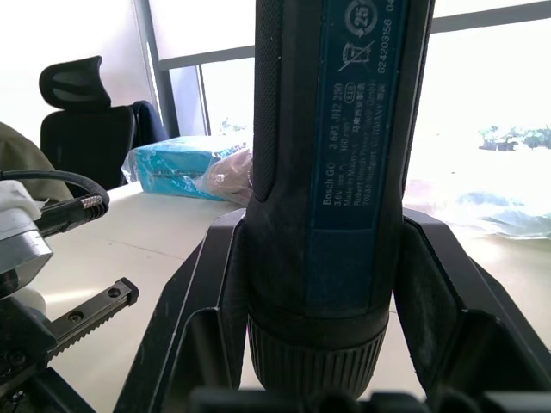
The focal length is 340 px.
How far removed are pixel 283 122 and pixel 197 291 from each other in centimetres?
3.6

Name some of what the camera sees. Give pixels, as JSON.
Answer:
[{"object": "black office chair", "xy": [82, 111]}]

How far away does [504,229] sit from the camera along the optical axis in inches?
14.05

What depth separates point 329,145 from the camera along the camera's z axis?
63mm

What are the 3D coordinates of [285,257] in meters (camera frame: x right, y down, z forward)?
(0.002, 0.011, 0.073)

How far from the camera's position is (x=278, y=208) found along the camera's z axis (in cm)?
7.0

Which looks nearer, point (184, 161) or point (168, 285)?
point (168, 285)

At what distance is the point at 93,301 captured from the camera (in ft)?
0.582

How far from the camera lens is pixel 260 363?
0.089 metres

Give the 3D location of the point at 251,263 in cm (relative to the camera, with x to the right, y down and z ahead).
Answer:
(-0.6, 1.4, 8.0)

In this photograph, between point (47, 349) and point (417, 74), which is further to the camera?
point (47, 349)

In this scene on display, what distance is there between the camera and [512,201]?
38.4 cm

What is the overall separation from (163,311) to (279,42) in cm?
5.3

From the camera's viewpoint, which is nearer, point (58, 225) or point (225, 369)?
point (225, 369)

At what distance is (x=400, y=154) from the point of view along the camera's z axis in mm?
65

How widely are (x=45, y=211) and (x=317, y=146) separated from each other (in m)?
0.133

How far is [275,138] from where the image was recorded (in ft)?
0.219

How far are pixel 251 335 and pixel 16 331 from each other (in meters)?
0.123
